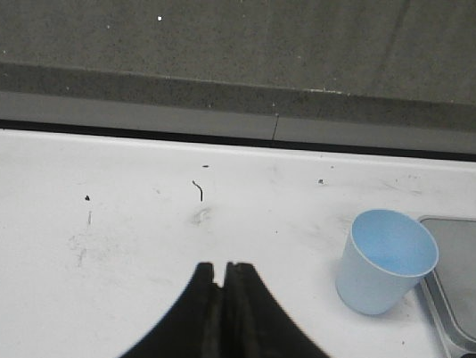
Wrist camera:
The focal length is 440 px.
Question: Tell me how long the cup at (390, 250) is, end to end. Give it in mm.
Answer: 102 millimetres

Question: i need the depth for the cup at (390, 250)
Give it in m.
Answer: 0.434 metres

